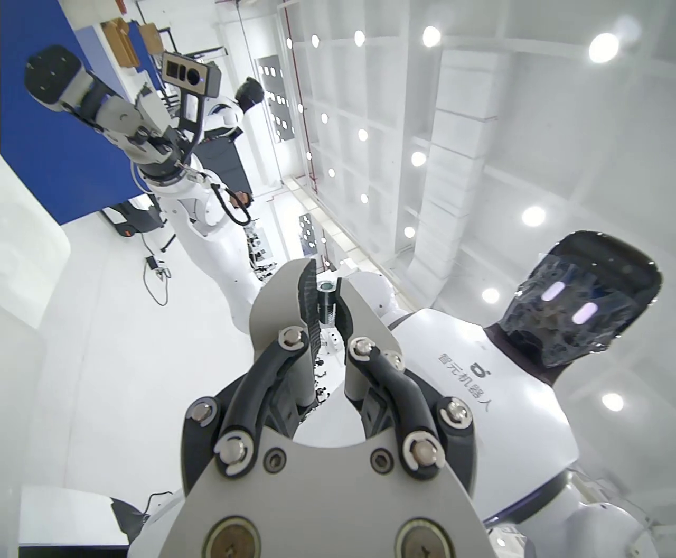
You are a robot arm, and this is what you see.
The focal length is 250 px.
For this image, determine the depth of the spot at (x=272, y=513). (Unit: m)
0.05 meters

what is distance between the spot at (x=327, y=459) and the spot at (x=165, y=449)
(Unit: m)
2.06 meters

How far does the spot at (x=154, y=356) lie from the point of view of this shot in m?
1.88 meters

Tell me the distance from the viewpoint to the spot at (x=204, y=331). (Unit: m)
3.05 meters

